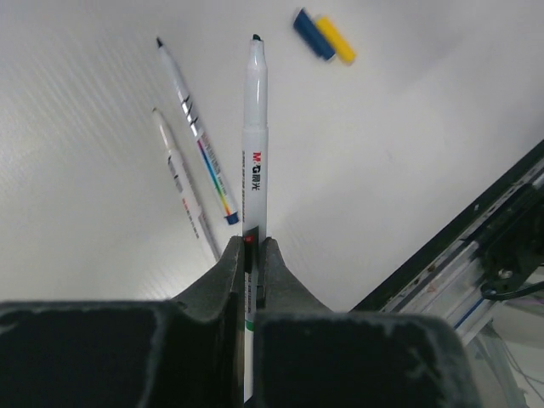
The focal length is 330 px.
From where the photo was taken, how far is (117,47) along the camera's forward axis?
21.2 centimetres

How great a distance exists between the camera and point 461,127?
13.18 inches

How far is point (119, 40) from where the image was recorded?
21.2cm

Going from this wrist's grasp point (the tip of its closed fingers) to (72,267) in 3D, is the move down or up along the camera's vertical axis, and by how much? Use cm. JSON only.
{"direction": "down", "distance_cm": 2.0}

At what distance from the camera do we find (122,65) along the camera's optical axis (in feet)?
0.700

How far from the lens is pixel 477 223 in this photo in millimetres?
358

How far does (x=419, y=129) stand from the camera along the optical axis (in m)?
0.313

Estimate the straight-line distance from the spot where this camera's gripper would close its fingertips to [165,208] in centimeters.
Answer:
10.8

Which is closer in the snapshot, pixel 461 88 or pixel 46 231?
pixel 46 231

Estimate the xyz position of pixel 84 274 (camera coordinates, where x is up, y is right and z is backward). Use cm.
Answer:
(-4.4, -11.9, -21.0)

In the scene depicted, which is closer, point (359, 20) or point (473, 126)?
point (359, 20)

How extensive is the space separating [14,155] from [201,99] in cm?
11.9

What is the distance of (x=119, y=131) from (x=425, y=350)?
0.732 feet

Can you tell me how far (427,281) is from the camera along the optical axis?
328 millimetres

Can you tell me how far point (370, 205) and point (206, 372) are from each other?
25.9 centimetres

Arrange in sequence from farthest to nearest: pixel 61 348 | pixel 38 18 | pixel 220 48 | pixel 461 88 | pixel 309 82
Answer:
pixel 461 88 → pixel 309 82 → pixel 220 48 → pixel 38 18 → pixel 61 348

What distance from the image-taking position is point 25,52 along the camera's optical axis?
19.3cm

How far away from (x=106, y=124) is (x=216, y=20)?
0.106 m

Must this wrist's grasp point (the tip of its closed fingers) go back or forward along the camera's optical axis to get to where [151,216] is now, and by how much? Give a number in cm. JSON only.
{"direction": "forward", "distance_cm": 7.4}

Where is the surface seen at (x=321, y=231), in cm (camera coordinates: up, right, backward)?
(-2.1, 4.2, -27.6)

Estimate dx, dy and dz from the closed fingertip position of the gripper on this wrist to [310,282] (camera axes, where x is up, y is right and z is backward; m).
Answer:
(-0.044, 0.031, -0.125)

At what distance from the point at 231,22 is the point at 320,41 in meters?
0.070

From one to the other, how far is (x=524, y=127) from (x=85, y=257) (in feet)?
1.493

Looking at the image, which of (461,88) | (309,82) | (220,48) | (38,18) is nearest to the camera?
(38,18)

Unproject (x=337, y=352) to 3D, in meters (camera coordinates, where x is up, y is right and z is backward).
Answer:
(-0.014, 0.006, -0.032)

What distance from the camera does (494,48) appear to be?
349 millimetres

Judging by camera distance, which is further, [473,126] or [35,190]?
[473,126]
